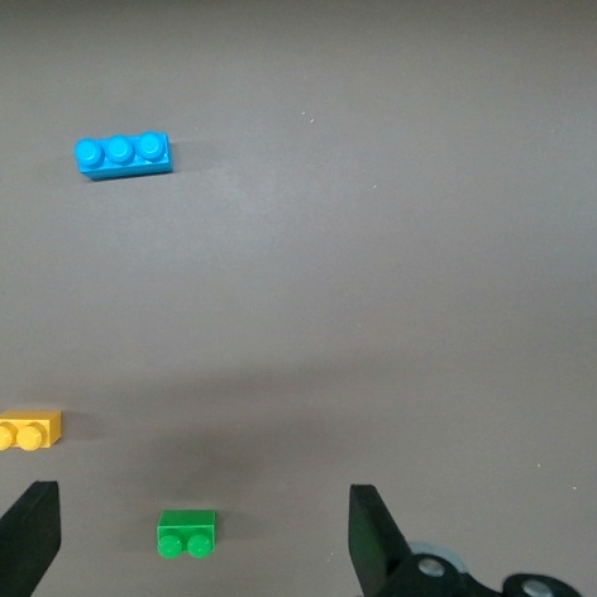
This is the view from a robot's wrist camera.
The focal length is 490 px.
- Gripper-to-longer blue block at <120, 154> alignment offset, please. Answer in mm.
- left by 108 mm and up by 188 mm
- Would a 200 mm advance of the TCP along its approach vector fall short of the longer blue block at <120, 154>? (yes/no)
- yes
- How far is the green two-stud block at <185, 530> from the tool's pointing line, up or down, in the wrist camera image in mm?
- down by 212 mm
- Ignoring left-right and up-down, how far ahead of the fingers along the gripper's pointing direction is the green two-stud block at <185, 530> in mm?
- approx. 353 mm
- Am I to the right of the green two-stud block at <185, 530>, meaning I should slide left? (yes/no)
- yes
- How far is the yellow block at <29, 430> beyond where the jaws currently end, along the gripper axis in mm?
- approx. 339 mm
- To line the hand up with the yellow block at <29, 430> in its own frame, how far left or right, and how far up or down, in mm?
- left by 208 mm and down by 95 mm
